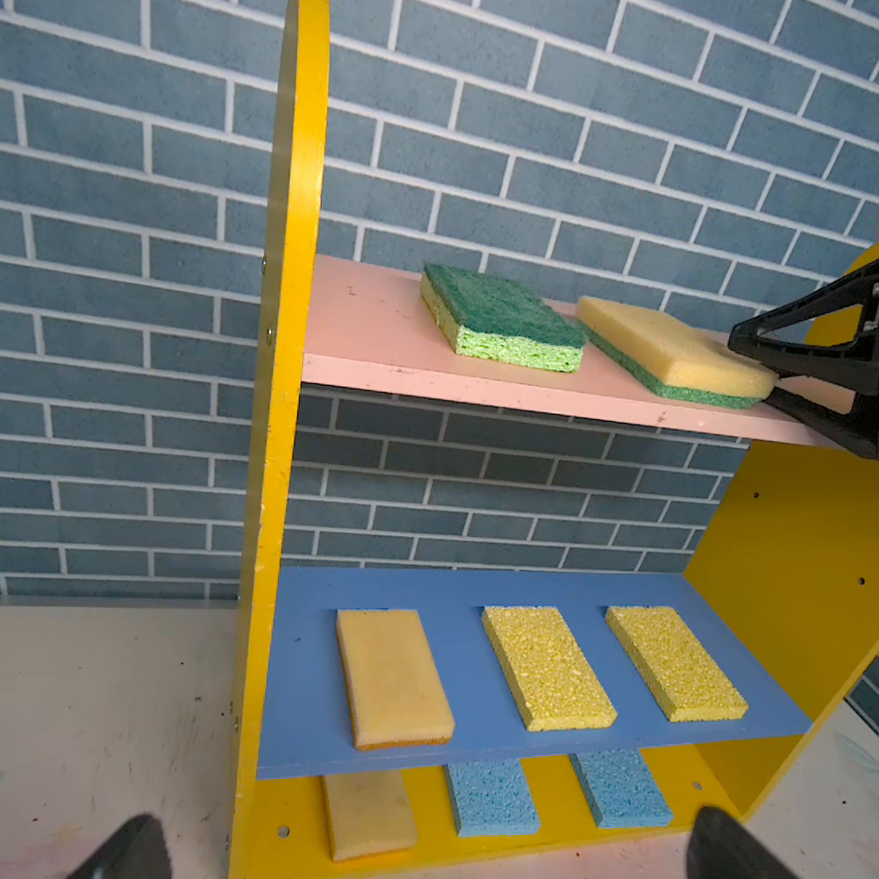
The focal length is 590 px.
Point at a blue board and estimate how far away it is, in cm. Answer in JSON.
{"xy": [305, 718], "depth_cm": 42.9}
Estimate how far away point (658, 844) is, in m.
0.57
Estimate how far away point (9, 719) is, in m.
0.53
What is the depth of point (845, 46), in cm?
55.6
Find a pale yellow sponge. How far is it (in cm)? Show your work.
Location: (551, 677)
Edges: (524, 607), (575, 728)
Apparent size = √((575 − 524)² + (728 − 607)²) = 131 px
Actual size ≈ 11.2 cm
Distance from the camera = focal length × actual size / apparent size = 590 × 11.2 / 131 = 50.4 cm
